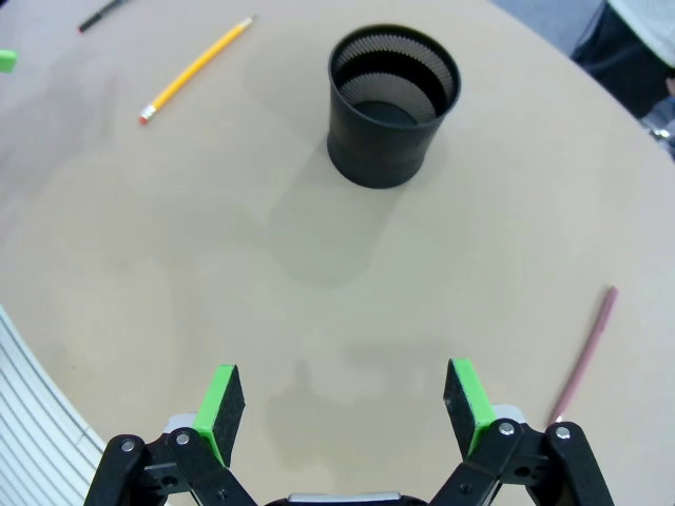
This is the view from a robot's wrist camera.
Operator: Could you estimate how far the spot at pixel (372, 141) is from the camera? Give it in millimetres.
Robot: Roughly 229 mm from the viewpoint.
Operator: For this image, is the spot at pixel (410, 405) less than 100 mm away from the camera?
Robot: no
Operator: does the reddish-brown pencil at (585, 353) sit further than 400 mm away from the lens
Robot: no
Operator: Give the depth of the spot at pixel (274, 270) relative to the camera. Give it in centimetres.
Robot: The camera is 28.9 cm from the spot at pixel (274, 270).
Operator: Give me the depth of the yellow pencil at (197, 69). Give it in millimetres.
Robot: 316 mm.
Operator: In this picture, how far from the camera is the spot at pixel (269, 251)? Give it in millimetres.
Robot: The depth is 291 mm.
